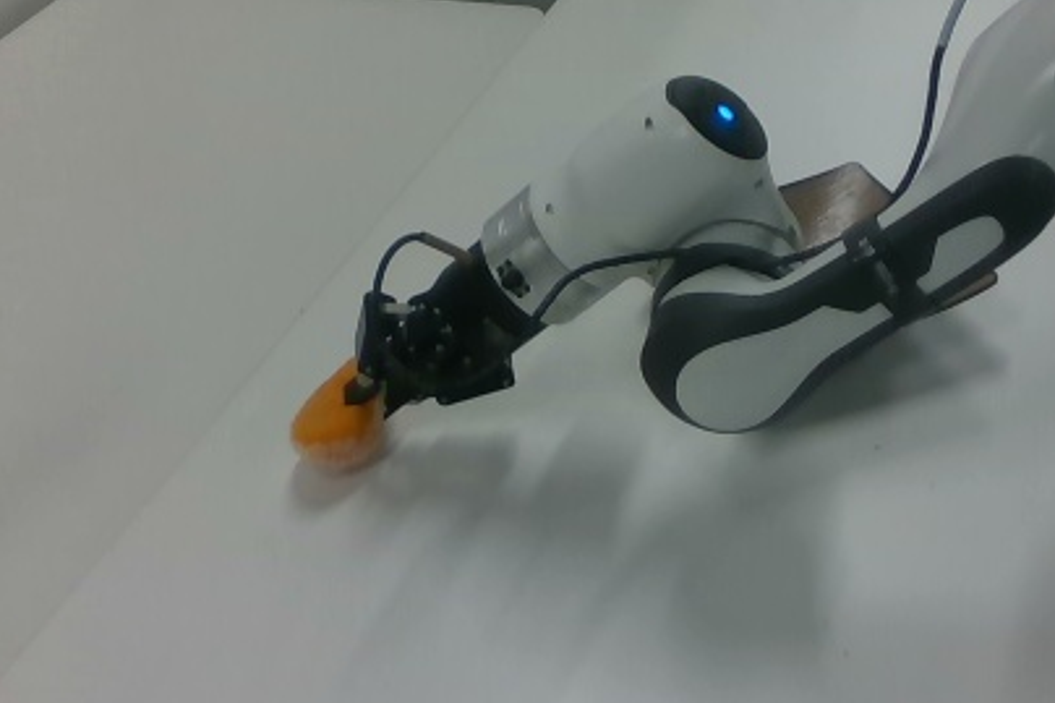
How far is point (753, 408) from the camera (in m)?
0.934
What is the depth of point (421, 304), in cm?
106.3
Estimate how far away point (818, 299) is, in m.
0.899
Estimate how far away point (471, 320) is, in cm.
103.8
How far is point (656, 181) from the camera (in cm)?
93.9
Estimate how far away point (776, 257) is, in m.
0.965
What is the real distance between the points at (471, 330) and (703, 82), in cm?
22.2
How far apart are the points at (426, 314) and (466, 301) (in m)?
0.037
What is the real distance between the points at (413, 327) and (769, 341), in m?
0.264
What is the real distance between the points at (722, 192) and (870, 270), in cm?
10.9
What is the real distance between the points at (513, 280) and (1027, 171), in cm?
31.5
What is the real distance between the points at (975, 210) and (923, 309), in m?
0.068
